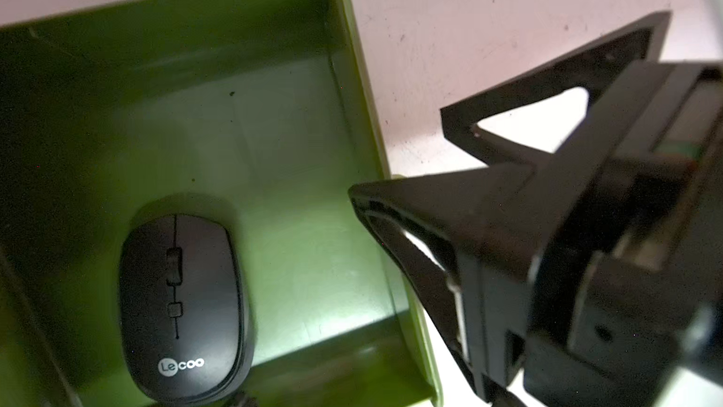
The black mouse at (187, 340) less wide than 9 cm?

Yes.

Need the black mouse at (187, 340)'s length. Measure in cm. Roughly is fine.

10 cm.

